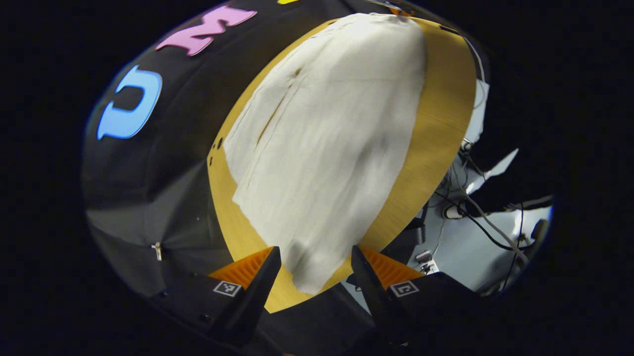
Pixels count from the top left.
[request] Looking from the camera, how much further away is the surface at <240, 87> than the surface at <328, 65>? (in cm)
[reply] About 29.1 cm.
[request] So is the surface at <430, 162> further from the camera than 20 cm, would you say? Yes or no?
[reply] No.
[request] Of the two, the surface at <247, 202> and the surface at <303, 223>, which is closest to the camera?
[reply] The surface at <303, 223>.
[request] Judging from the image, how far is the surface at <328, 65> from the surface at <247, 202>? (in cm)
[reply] About 35.0 cm.
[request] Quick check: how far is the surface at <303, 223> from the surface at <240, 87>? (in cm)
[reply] About 69.5 cm.
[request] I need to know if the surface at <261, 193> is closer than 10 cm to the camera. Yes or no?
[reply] No.
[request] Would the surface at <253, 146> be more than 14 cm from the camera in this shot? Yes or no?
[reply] Yes.
